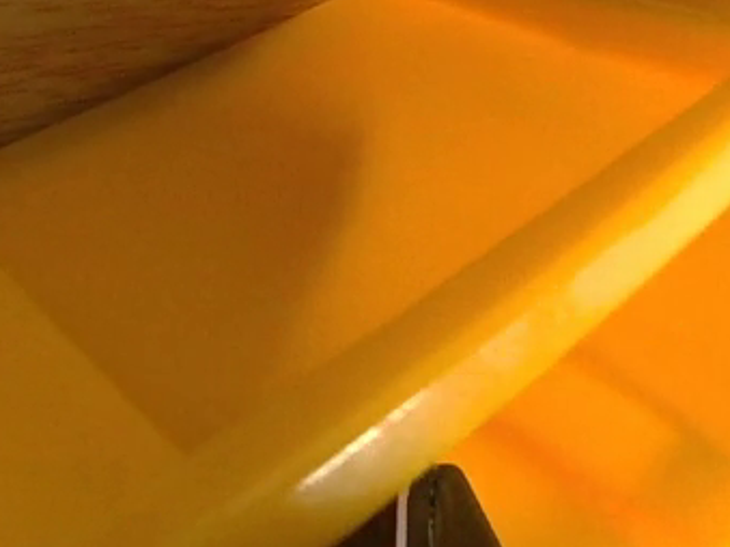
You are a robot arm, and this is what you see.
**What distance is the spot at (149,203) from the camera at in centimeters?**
~10.0 cm

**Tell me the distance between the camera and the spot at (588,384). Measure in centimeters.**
~17.8 cm

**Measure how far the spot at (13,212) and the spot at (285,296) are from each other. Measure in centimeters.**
~3.8 cm

